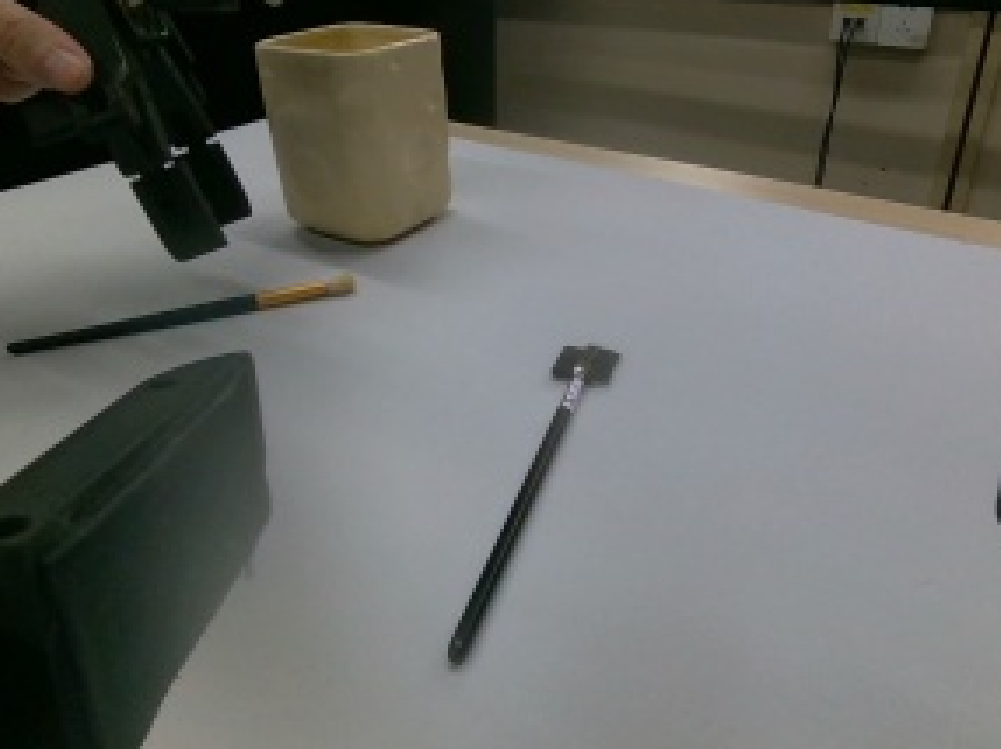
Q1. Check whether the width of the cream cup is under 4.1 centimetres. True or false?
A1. false

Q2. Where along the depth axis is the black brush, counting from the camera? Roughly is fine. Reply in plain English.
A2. The camera's distance to the black brush comes out to 26 centimetres.

